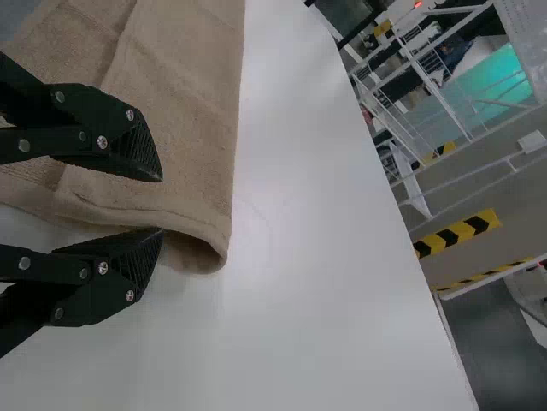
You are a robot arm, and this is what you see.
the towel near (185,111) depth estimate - 31.7 cm.
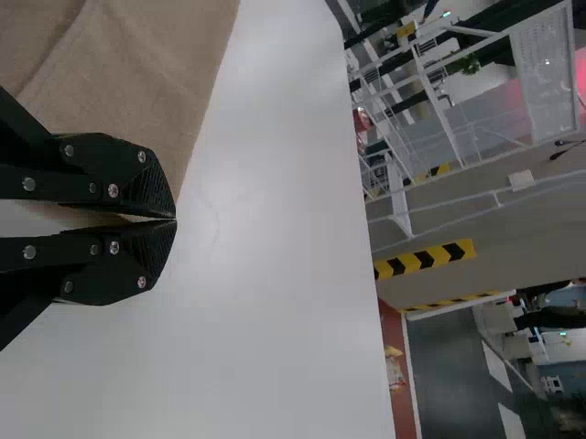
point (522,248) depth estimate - 213.3 cm.
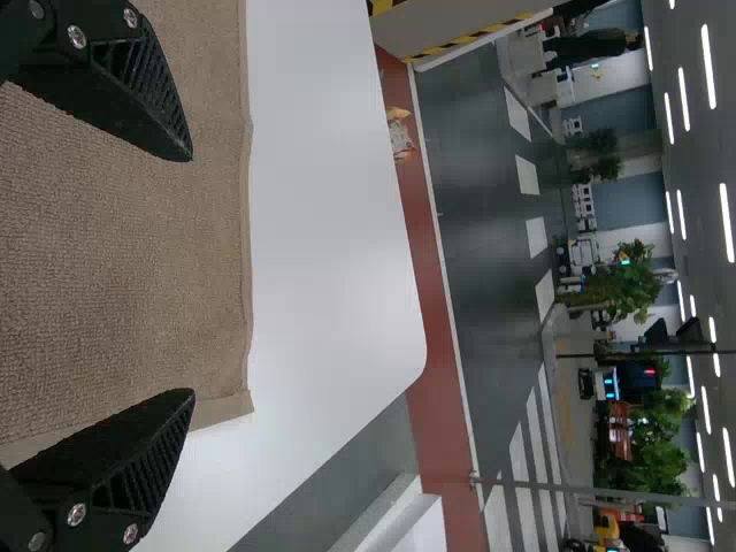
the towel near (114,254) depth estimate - 23.0 cm.
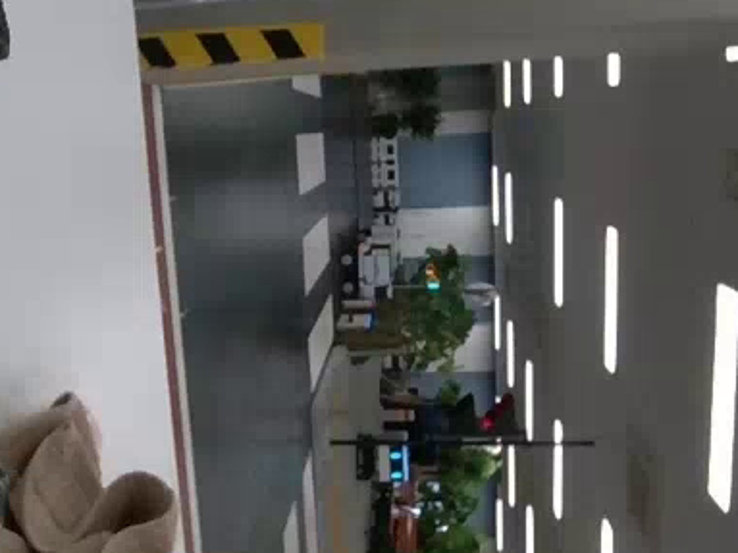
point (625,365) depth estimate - 645.0 cm.
